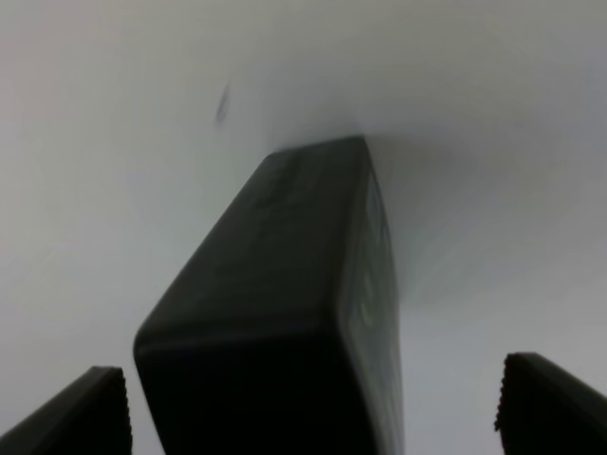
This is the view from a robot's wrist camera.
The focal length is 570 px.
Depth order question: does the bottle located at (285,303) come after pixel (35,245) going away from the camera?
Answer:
no
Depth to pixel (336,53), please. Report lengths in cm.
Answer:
16.8 centimetres
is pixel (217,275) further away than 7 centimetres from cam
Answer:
yes
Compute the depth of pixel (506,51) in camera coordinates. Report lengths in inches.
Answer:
6.3 inches
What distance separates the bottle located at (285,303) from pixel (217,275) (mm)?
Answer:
20 millimetres
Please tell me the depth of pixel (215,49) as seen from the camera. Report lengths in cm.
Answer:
17.3 centimetres
